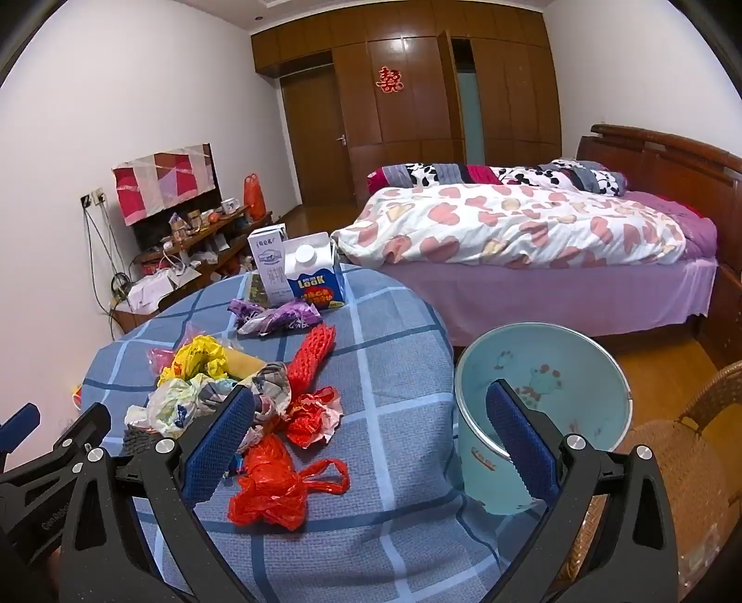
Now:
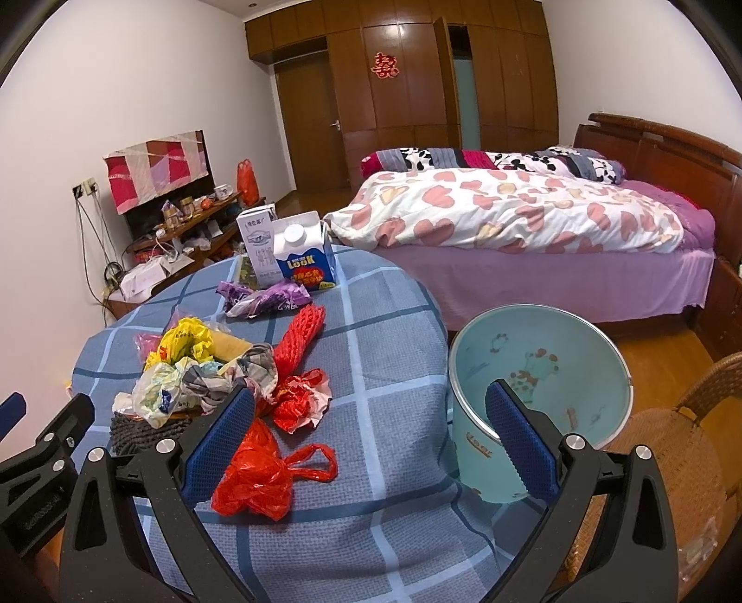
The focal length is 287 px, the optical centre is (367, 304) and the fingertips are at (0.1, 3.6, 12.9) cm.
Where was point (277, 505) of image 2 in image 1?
[292, 516]
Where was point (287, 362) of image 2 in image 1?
[300, 381]
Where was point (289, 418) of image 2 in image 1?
[303, 434]
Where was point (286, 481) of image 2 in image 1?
[301, 493]
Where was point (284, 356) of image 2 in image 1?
[298, 374]
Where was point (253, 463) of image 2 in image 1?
[271, 476]
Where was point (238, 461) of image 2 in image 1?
[255, 474]
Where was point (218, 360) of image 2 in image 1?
[232, 377]
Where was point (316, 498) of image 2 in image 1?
[329, 509]
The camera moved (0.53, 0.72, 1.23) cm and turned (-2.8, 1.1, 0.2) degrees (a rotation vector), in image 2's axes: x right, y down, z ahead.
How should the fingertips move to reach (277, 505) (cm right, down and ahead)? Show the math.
Same point in image 1: (292, 516)
Lens distortion: too large to triangulate
Depth by eye ≈ 14.9 cm
Right of the camera ≈ -6.0 cm
Down from the camera ≈ 13.4 cm
From the fingertips = (right, down, depth) − fingertips = (-6.0, 13.4, 14.9) − (0.1, 3.6, 12.9) = (-6.1, 9.8, 2.0) cm
Would closing now pinch that exact spot? no
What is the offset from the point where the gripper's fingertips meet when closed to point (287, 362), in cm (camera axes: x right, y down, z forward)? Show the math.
Same point in image 1: (300, 381)
Lens distortion: small
Corrected for the turn = (300, 381) rotated by (2.8, -1.1, -0.2) degrees = (295, 367)
Disparity in x = 295 − 287 = 8 px, too small to triangulate
Depth by eye ≈ 26.0 cm
Right of the camera ≈ -7.5 cm
Down from the camera ≈ 5.6 cm
From the fingertips = (right, down, depth) − fingertips = (-7.5, 5.6, 26.0) − (0.1, 3.6, 12.9) = (-7.6, 2.0, 13.1) cm
Would closing now pinch that exact spot? no
